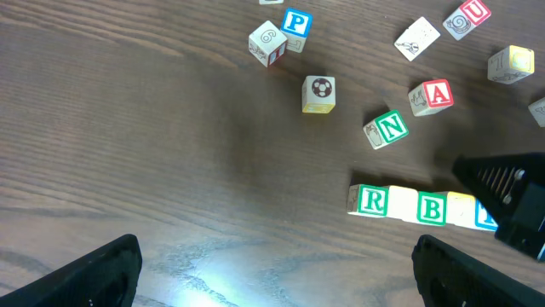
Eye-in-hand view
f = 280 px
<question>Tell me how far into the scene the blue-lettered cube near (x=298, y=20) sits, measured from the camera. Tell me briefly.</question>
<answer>Roughly 296 millimetres from the viewpoint.</answer>
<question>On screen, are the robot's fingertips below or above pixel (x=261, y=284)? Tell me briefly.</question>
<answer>The robot's fingertips appear above pixel (x=261, y=284) in the frame.</answer>
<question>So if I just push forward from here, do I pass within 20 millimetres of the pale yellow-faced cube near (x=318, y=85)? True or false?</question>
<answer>false</answer>
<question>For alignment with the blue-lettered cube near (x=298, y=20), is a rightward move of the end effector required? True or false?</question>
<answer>true</answer>
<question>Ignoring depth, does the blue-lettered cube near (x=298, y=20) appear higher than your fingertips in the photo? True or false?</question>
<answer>True.</answer>
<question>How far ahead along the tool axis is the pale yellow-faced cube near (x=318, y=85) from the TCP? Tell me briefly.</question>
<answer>Around 214 millimetres to go.</answer>
